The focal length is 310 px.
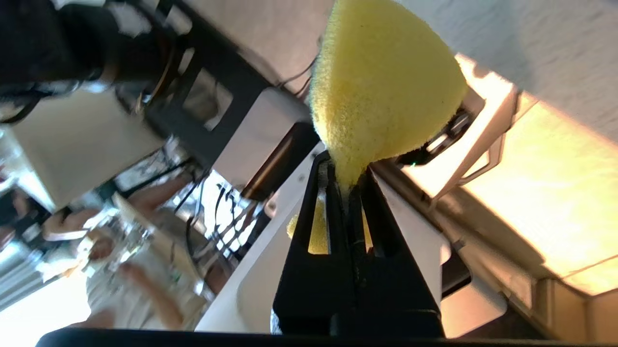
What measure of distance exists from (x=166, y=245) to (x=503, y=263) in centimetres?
157.5

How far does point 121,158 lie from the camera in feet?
5.186

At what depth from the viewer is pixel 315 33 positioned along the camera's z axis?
46.86 inches

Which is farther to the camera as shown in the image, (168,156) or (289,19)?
(168,156)

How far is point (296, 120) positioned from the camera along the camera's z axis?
35.0cm

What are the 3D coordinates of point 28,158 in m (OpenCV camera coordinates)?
(-1.009, -0.057, 1.108)

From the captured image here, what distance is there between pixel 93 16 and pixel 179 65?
97mm

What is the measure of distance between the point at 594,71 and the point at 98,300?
7.146ft

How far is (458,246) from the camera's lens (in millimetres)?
375

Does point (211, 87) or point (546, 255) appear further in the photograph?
point (546, 255)

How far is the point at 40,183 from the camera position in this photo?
1.175m

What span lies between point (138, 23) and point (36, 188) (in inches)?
49.11

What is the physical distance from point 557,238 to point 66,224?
3.478m

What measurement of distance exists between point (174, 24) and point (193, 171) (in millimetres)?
2026

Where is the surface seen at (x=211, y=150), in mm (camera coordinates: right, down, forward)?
(-128, -31, 404)

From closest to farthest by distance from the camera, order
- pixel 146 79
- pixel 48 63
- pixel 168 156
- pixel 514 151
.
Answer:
pixel 48 63 → pixel 146 79 → pixel 514 151 → pixel 168 156

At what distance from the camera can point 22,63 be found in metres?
0.249

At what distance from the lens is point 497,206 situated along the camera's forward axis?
3.824ft

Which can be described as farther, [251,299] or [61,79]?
[61,79]

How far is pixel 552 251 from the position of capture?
1.141 metres

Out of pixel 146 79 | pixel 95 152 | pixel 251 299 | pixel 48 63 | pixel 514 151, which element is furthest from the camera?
pixel 95 152

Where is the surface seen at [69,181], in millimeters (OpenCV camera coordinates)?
(-1065, 32, 1369)

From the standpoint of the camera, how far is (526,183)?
1.079 metres
